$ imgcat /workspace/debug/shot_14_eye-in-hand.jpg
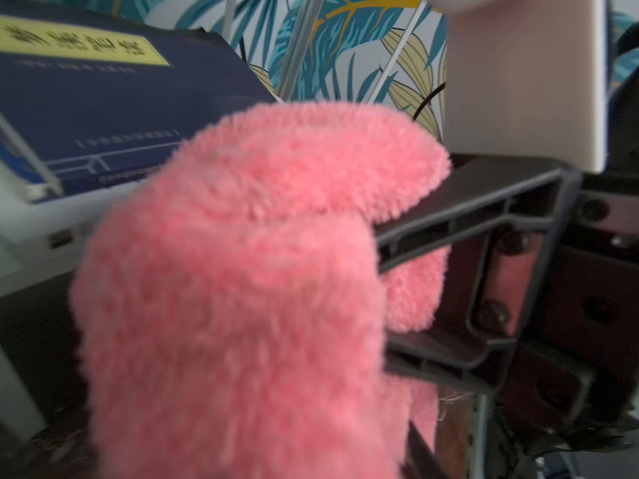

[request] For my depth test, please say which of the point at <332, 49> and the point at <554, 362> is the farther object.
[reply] The point at <332, 49>
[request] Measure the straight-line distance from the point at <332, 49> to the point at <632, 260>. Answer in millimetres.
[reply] 747 millimetres
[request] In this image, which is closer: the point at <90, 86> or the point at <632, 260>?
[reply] The point at <632, 260>
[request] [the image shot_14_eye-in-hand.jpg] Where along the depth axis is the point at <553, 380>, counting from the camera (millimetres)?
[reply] 75 millimetres
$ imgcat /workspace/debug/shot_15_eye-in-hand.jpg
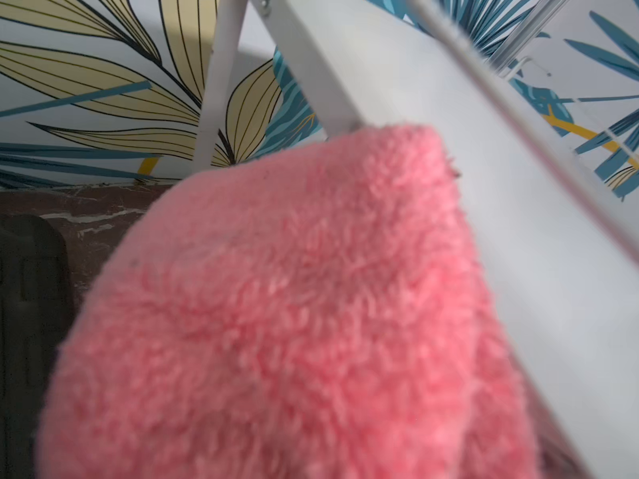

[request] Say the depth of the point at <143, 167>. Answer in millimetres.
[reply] 403 millimetres
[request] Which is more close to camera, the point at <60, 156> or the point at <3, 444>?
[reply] The point at <3, 444>
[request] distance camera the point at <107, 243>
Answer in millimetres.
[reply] 340 millimetres
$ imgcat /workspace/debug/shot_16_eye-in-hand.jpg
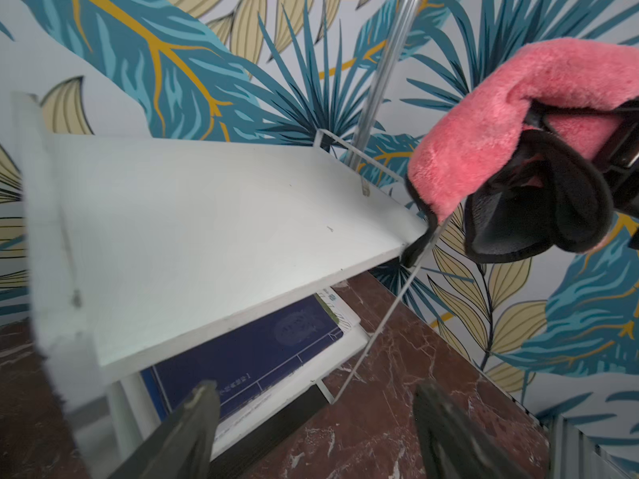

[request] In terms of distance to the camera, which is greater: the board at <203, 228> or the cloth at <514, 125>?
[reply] The cloth
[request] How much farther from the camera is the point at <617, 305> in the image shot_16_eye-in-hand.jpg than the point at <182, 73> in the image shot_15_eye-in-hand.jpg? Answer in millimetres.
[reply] 188 millimetres
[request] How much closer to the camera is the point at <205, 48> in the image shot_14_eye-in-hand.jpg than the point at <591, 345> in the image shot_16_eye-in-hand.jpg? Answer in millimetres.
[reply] 318 millimetres
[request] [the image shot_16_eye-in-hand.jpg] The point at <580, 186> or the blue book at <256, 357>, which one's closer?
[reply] The point at <580, 186>
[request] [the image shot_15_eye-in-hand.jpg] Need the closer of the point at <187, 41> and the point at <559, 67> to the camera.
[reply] The point at <187, 41>
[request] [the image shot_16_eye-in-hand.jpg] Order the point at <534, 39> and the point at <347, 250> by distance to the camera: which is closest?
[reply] The point at <347, 250>
